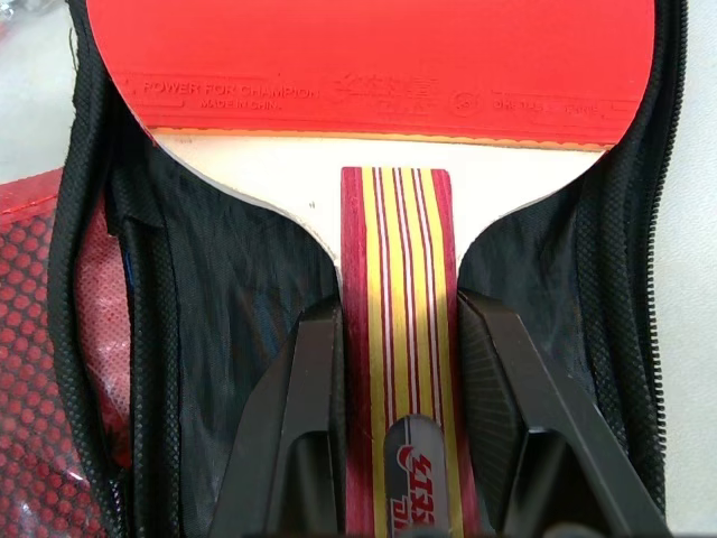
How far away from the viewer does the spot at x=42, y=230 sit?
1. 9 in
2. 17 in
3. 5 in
3
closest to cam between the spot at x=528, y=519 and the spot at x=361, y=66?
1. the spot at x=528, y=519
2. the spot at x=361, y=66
1
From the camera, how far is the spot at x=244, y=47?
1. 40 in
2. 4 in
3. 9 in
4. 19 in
2
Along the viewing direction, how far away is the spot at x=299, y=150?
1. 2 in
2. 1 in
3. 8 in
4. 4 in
4
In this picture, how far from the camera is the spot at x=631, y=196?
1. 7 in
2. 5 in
2
